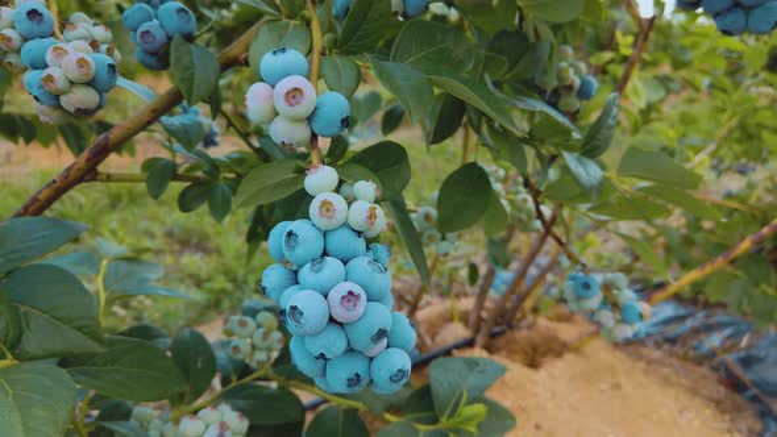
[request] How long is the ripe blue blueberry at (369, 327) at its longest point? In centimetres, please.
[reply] 1.6 centimeters
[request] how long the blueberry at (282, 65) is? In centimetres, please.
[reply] 1.6 centimeters
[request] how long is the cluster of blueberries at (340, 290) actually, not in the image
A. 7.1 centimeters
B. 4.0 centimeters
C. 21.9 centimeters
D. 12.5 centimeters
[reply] A
